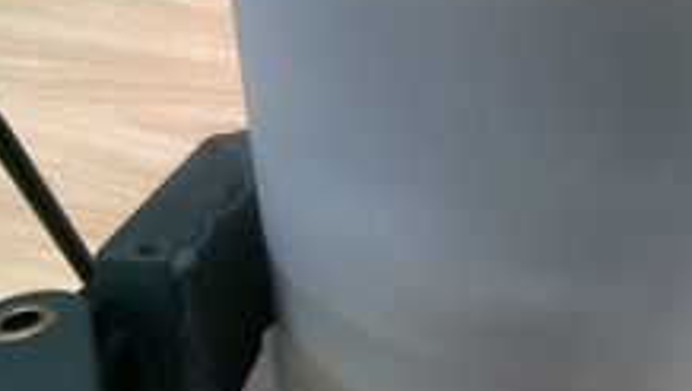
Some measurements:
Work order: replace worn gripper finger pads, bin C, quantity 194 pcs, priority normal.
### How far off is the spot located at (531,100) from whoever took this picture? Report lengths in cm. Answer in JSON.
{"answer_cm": 5.1}

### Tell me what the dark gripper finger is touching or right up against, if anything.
A large, smooth, pale grey curved object

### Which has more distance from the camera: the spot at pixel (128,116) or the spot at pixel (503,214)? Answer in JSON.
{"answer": "spot at pixel (128,116)"}

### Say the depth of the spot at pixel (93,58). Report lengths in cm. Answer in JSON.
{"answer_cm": 41.5}

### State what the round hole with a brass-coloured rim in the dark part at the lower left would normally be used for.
Taking a screw or pin

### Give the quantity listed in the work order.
194 pcs

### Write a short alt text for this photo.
Dark gripper finger beside a pale grey curved object

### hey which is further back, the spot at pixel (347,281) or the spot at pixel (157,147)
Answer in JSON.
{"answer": "spot at pixel (157,147)"}

